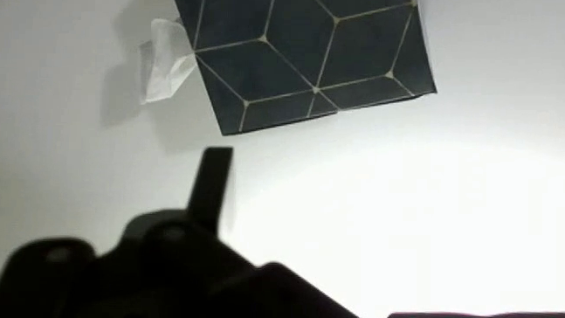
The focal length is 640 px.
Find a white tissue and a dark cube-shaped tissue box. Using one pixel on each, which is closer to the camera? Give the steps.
White tissue: at (167, 62), depth ≈ 49.4 cm
Dark cube-shaped tissue box: at (304, 15), depth ≈ 34.6 cm
Comparison: 34.6 < 49.4
Closer: dark cube-shaped tissue box
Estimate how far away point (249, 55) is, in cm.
36.0
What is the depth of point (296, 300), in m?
0.09
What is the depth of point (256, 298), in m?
0.09
